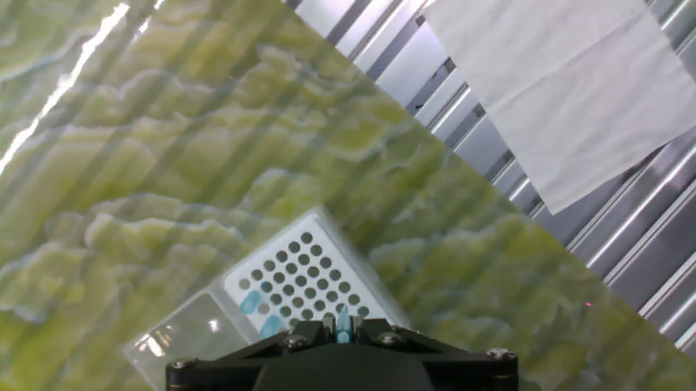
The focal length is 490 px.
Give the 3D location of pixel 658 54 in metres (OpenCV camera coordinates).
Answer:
(0.226, -0.100, 0.363)

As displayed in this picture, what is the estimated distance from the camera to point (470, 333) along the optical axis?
38.6 cm

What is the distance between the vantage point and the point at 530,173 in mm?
374

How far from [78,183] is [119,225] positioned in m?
0.044

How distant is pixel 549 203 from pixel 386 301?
0.485ft

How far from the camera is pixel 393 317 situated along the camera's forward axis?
33.4cm

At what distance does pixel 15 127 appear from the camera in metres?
0.376

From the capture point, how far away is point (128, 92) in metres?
0.372

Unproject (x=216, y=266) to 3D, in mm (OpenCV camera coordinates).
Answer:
(-105, 59, 385)

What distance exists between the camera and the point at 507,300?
38.3 centimetres

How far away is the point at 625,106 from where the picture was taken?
0.367 metres

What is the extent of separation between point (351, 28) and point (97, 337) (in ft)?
1.026

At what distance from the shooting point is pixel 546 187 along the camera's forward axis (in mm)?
374

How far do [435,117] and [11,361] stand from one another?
0.390 m

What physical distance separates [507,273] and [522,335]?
51 mm

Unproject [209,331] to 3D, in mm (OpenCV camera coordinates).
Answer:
(-112, 111, 388)

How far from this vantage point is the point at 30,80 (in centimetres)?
37.2

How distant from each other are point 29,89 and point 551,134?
0.395 meters
